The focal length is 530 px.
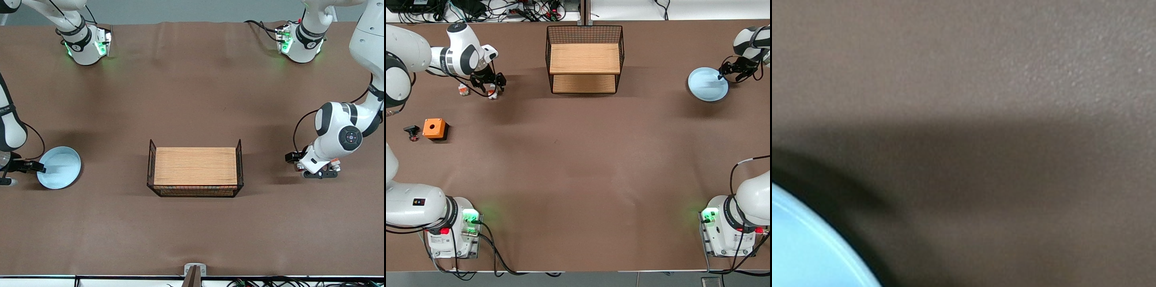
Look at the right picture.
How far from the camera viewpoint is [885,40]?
0.166 meters

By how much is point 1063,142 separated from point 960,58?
0.132 ft

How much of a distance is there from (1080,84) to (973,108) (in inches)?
1.30

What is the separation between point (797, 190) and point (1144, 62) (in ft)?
0.381

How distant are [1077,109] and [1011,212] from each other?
0.038 metres

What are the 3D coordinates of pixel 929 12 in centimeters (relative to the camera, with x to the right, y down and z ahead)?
(-1.1, -4.0, 16.4)

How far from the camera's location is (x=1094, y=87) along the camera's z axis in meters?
0.159

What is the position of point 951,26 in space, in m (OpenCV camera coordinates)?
(-0.004, -0.035, 0.163)

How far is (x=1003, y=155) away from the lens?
164mm

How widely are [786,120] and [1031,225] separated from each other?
8.6 centimetres

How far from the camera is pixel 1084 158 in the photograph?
161mm

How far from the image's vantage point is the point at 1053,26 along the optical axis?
160mm

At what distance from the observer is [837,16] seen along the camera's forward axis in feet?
0.550

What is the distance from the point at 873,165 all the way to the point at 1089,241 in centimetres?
7.2

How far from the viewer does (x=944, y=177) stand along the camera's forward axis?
16.7 centimetres

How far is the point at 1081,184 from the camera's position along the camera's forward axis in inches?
6.35

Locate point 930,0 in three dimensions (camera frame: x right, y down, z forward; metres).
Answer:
(-0.010, -0.043, 0.164)

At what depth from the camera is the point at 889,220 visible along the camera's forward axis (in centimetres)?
17.0
